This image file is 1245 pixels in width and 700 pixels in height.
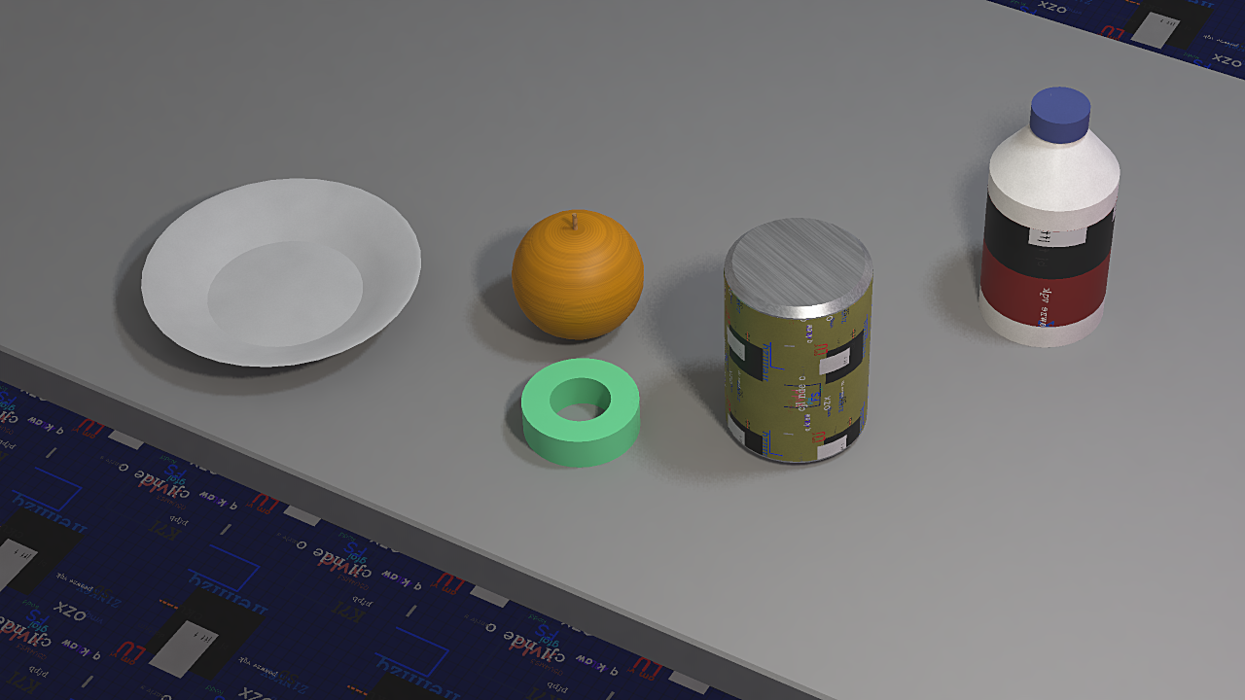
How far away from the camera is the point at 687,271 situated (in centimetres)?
153.7

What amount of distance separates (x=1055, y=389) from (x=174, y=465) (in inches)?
49.66

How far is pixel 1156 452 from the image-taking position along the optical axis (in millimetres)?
1427

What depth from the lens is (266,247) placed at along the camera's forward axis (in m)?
1.557

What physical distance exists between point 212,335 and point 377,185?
0.155 meters

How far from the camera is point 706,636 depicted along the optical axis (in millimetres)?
1348

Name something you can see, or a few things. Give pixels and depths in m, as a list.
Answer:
- can [797, 338]: 1.363 m
- plate [281, 272]: 1.541 m

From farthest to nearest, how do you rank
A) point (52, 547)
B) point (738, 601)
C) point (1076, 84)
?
point (52, 547), point (1076, 84), point (738, 601)

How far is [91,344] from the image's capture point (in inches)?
59.45

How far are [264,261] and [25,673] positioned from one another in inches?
37.00

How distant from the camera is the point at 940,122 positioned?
1623mm

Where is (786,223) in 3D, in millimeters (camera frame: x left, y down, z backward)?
(-83, -64, -1398)

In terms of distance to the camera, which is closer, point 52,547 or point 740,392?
point 740,392

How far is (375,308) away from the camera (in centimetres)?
150.6

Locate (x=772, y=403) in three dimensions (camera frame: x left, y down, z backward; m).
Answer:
(-0.076, 0.027, -1.398)

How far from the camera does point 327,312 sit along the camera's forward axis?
1.517m

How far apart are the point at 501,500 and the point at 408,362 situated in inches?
4.56
